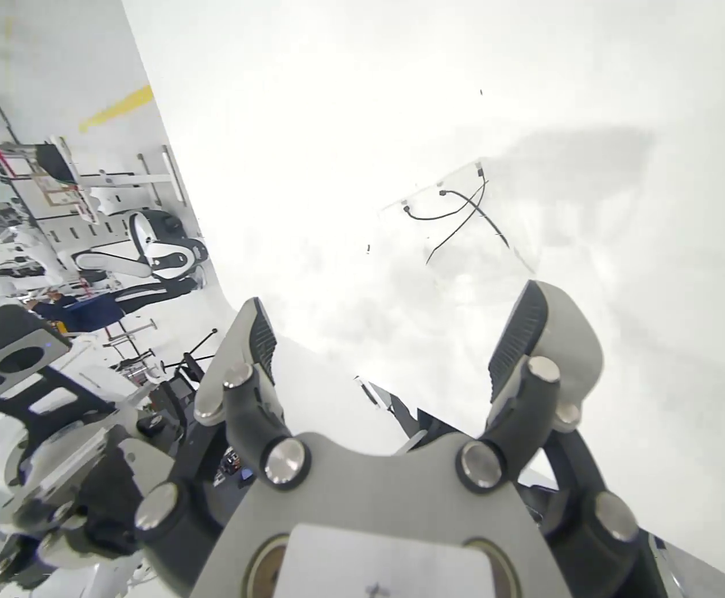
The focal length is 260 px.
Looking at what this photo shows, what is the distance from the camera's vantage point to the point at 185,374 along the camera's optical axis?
11.217ft

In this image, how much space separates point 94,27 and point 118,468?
372.5 centimetres

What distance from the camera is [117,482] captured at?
166 mm

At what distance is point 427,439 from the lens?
74.1cm

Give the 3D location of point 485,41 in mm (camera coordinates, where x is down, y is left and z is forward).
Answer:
(-161, -77, 142)

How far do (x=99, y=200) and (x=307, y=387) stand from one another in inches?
108.14

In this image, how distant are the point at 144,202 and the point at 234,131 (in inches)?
135.12

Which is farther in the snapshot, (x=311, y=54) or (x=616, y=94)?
(x=311, y=54)

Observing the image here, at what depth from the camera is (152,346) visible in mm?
4909

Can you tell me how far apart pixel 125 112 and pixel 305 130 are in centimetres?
335.3

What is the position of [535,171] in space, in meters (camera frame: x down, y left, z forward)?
(-0.085, -0.115, 0.153)

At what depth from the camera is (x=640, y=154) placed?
120 millimetres

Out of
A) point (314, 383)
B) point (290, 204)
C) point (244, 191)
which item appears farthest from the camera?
point (314, 383)

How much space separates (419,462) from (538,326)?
0.184 ft

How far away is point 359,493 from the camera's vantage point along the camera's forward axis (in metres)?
0.057

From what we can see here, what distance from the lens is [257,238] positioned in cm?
43.7

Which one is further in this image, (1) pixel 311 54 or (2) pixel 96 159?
(2) pixel 96 159

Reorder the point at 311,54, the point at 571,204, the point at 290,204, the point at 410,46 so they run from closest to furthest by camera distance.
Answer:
1. the point at 571,204
2. the point at 410,46
3. the point at 311,54
4. the point at 290,204

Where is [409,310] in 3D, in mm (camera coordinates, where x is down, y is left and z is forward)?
(12, -54, 282)

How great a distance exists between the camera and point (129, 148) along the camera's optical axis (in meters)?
2.743

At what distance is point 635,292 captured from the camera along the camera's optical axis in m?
0.146

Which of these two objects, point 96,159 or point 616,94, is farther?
point 96,159

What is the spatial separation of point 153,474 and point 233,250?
417 mm
